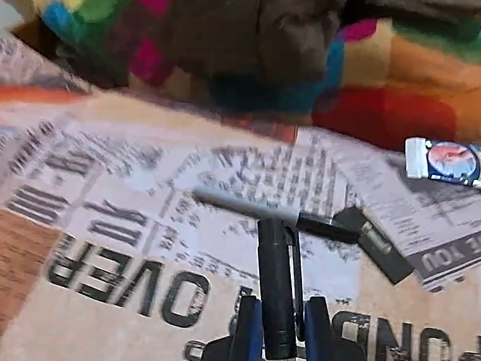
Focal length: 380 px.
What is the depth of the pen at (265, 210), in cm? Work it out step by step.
Actual size ≈ 14.0 cm
Endpoints: (192, 189), (359, 237)
Apparent size = √((359 - 192)² + (237 - 189)²) = 174 px
Depth = focal length × actual size / apparent size = 380 × 14.0 / 174 = 30.6 cm
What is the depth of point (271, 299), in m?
0.123
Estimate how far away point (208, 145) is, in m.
0.344
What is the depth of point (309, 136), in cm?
37.3
